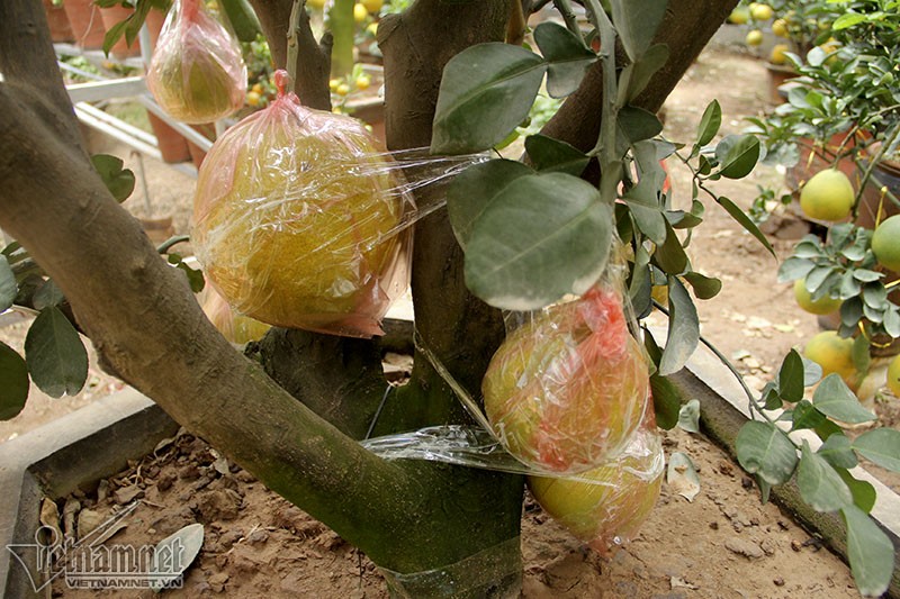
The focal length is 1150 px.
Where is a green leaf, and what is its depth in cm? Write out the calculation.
Position in the image: (539, 242)
Endpoints: (470, 289), (600, 199)
Span in the image = √((600 - 470)² + (289 - 199)²) = 158 px
Real span ≈ 9.0 cm
Depth = focal length × real span / span in the image = 1150 × 9.0 / 158 = 65.5 cm
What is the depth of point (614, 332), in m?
0.801
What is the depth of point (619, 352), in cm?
80.2
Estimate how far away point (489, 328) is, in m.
0.969
